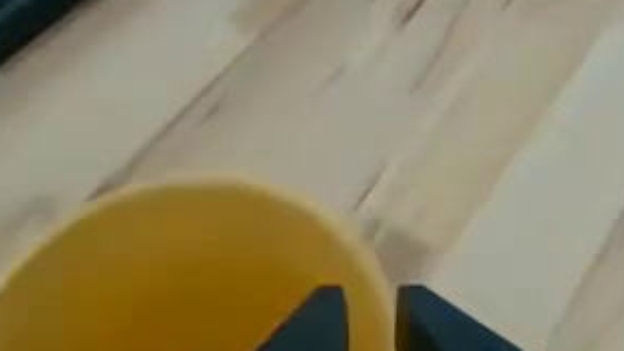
cup (x, y) ... (154, 334)
viewer distance to the point at (573, 24) ... 33 centimeters
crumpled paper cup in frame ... No
the point at (302, 53) depth estimate ... 33 centimeters
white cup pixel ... White cup not visible
